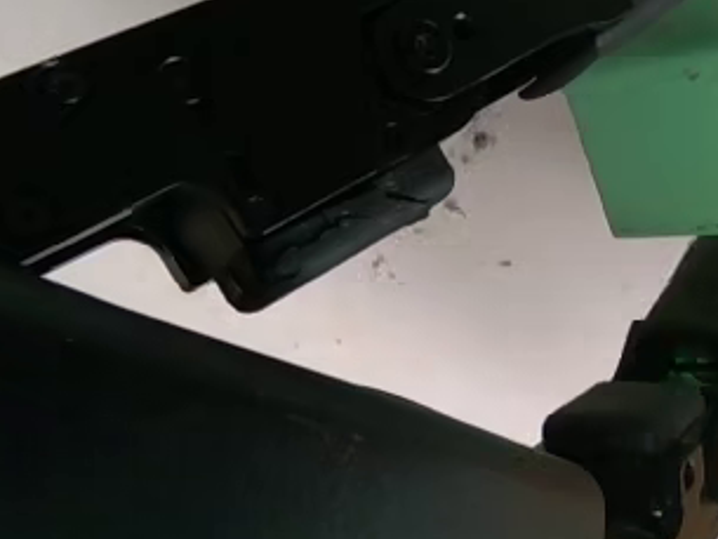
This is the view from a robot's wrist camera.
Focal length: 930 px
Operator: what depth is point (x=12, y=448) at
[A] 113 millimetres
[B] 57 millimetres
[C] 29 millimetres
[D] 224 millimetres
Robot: B
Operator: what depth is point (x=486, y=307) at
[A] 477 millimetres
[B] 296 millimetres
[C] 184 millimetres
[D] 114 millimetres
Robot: B
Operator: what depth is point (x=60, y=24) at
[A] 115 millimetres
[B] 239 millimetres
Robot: B
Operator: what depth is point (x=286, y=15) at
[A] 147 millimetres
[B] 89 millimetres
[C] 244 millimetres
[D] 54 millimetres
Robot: B
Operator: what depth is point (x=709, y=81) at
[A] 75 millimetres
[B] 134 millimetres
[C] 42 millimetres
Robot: B
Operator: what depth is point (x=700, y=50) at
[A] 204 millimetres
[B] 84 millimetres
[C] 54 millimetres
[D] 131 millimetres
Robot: D
